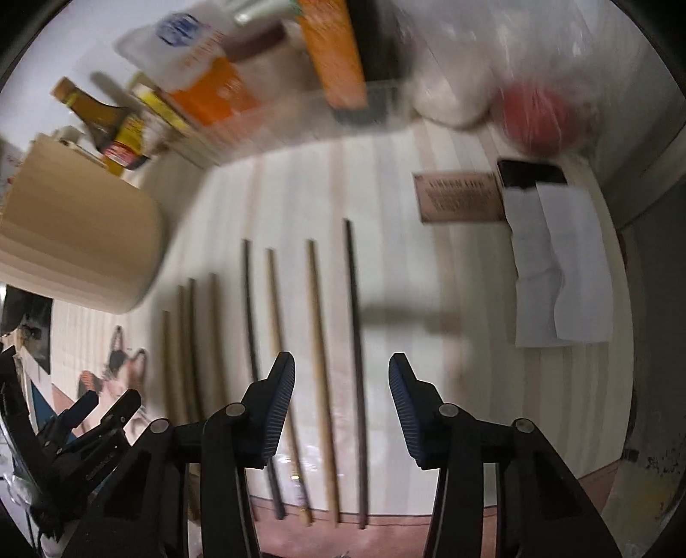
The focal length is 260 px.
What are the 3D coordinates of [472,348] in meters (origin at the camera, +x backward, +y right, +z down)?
(-0.171, 0.093, 0.040)

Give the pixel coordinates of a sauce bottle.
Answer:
(107, 125)

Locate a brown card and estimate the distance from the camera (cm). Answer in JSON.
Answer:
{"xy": [458, 198], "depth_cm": 19.4}

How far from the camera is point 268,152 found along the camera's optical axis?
0.801 ft

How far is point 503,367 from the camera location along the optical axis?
16.3cm

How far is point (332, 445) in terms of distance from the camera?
178mm

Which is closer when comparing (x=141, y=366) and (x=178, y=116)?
(x=178, y=116)

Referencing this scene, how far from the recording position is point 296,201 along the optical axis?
0.22 meters

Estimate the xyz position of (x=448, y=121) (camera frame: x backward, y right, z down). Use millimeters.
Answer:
(-188, 94, -151)

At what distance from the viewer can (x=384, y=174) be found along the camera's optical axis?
21.1cm

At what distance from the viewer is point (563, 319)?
0.15 meters

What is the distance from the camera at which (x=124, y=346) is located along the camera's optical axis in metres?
0.24

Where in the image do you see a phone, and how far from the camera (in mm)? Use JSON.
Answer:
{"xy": [532, 171], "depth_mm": 173}

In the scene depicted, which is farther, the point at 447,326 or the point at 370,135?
the point at 370,135

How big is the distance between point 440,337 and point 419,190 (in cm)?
11.8

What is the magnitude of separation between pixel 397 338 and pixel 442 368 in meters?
0.04

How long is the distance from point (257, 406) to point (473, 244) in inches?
7.16

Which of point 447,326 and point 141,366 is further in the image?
point 141,366

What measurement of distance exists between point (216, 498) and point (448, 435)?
2.52 inches

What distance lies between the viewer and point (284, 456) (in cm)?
18.2
